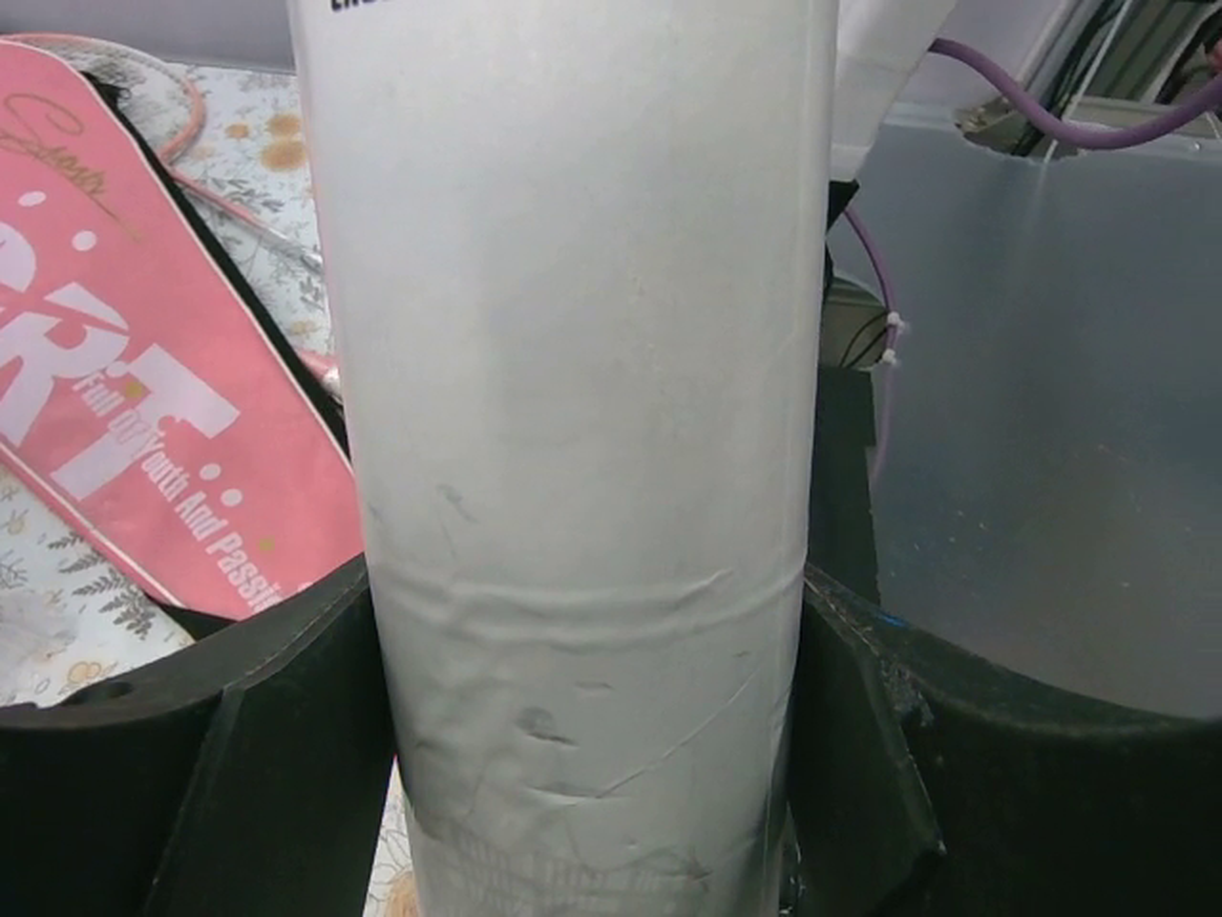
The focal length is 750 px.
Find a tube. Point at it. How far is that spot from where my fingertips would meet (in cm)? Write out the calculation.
Where the fingertips would meet: pixel (589, 556), depth ≈ 14.9 cm
Tube: pixel (569, 191), depth ≈ 7.2 cm
Ahead = object depth − fingertip depth = 7.2 − 14.9 = -7.7 cm
Right of the fingertips ≈ -0.1 cm
Down from the fingertips ≈ -4.4 cm
Straight-line distance = √(ahead² + right² + down²) = √((-7.7)² + (-0.1)² + (-4.4)²) = 8.9 cm
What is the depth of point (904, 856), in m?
0.08
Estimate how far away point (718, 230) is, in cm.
7.6
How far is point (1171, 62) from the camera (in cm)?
68.9
